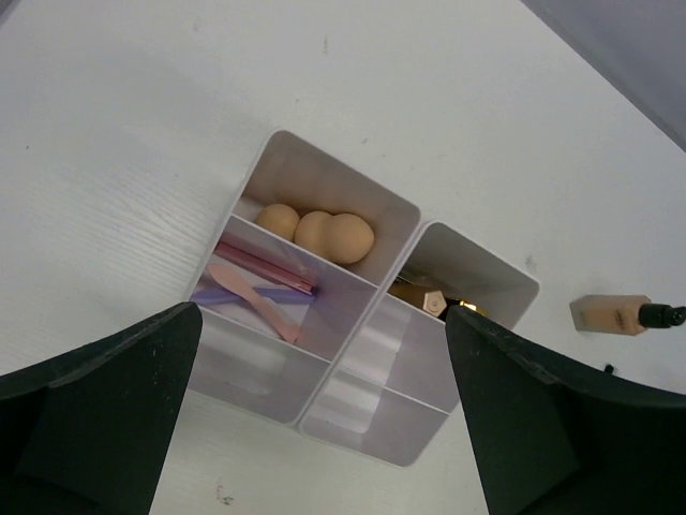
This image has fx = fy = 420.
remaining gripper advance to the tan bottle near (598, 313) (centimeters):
14.7
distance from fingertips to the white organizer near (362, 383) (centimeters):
22.3
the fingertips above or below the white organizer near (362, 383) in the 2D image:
above
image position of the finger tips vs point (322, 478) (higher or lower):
higher
